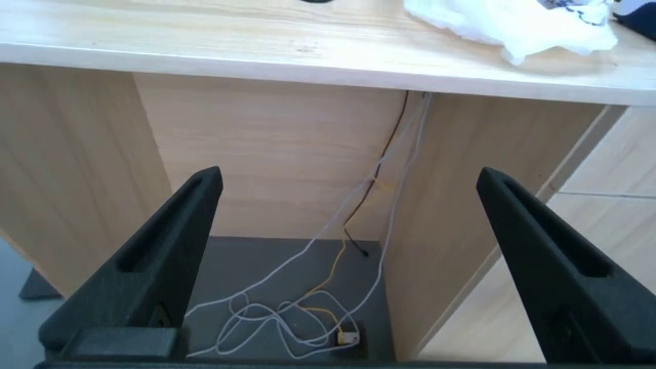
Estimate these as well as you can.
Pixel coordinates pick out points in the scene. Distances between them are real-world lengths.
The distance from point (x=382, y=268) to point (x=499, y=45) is 94 cm.
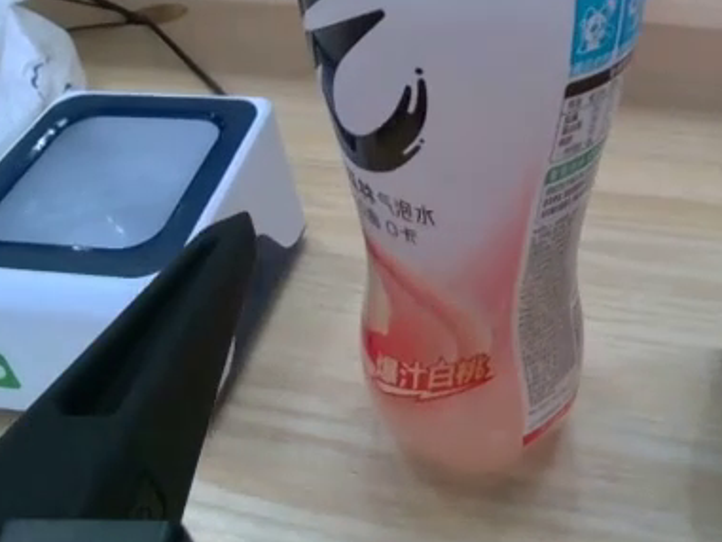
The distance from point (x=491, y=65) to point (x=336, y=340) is 16 cm.
